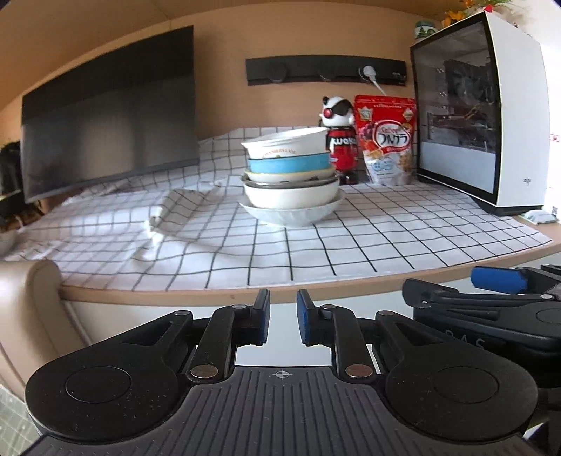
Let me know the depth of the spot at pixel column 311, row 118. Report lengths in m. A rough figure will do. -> The camera is 0.72 m from the spot at pixel column 311, row 118.
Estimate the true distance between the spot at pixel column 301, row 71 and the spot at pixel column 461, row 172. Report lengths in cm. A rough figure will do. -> It's about 51 cm.
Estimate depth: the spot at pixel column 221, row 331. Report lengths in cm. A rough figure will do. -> 8 cm or so.
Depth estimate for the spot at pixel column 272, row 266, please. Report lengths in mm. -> It's 307 mm away.
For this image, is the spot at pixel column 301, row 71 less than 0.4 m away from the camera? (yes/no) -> no
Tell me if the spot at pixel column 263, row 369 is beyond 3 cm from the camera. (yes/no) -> yes
